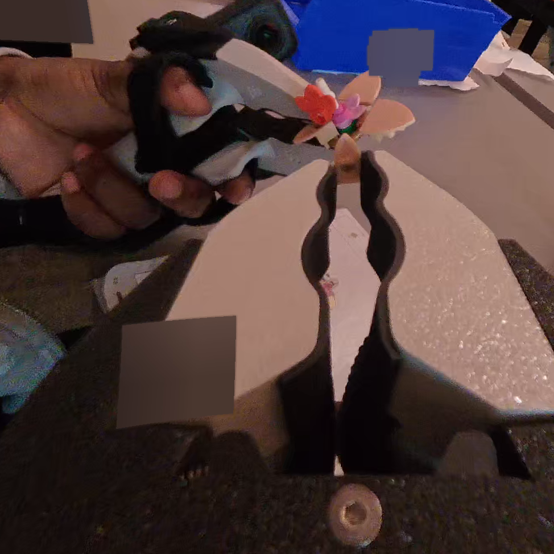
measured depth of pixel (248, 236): 3.8 inches.
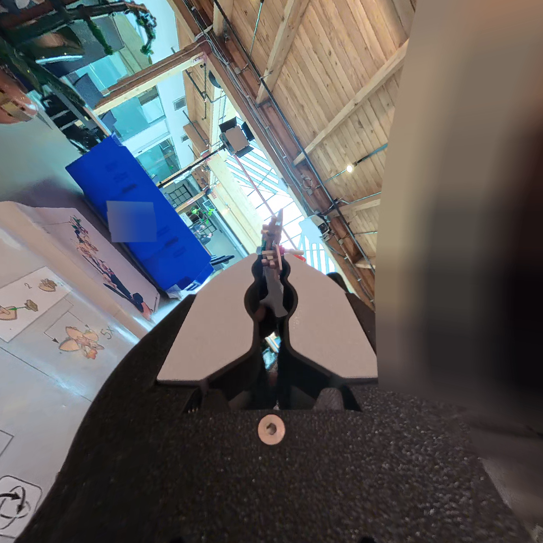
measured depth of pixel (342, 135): 134.7 inches.
